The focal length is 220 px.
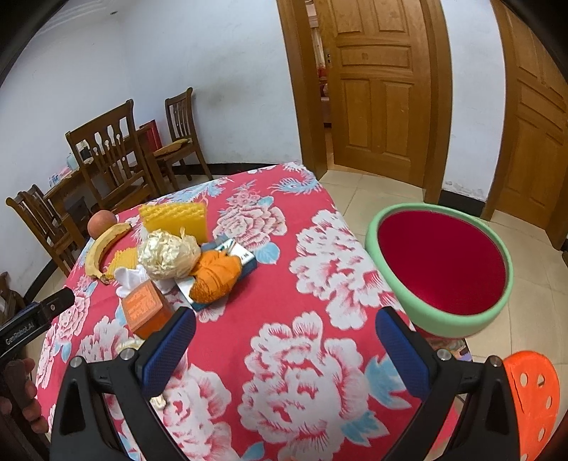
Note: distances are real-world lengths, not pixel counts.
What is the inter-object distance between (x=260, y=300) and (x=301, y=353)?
71 millimetres

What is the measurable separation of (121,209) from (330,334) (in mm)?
1277

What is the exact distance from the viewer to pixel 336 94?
1331mm

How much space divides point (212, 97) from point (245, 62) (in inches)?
17.51

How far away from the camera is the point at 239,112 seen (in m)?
1.441

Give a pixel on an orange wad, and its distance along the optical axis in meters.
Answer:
[214, 275], 0.198 meters

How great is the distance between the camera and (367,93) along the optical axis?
1175 mm

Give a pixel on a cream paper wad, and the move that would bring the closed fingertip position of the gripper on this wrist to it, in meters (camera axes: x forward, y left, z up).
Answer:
(168, 254), offset (0.069, 0.118, 0.029)

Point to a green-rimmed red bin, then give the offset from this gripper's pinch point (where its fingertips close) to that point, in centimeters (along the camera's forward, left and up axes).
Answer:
[440,269], offset (24.0, -32.5, -1.1)

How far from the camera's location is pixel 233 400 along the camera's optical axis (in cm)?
14.3

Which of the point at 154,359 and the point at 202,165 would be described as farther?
the point at 202,165

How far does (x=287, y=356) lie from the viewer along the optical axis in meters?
0.170

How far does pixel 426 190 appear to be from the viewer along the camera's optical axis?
1.181m

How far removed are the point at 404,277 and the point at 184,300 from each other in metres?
0.435

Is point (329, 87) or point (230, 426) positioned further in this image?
point (329, 87)

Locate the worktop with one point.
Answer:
[319,283]

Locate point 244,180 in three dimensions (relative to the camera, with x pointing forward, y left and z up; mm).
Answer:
(449, 86, 142)

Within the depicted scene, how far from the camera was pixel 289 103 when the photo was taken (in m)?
1.232

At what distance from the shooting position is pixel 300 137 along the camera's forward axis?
1360mm

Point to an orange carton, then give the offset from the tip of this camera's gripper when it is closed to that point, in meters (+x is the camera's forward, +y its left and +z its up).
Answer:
[145, 308], offset (0.041, 0.132, -0.022)

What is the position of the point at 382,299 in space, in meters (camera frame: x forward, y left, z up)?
(0.196, -0.097, -0.052)

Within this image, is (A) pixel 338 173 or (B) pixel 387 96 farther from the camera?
(A) pixel 338 173
